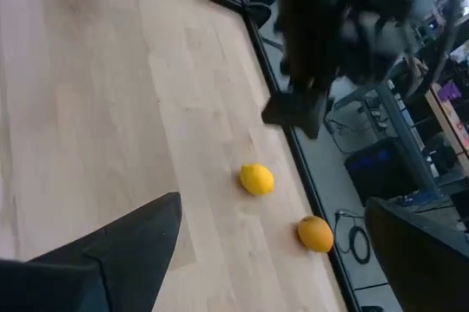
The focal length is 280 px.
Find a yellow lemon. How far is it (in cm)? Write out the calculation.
Pixel: (257, 177)
Opposite edges: (240, 178), (273, 178)
Span in pixels = 273 - 240 = 33 px
Physical span ~ 5.7 cm
Distance from the camera = focal length * physical span / span in pixels = 280 * 5.7 / 33 = 48.4 cm
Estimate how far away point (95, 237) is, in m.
0.07
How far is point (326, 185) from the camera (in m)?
2.35
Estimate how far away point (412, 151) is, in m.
2.45
